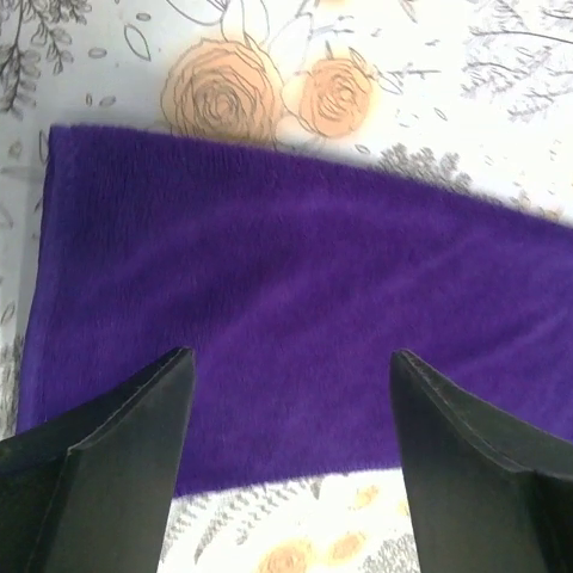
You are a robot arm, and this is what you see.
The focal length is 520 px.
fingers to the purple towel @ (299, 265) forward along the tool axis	2.0 in
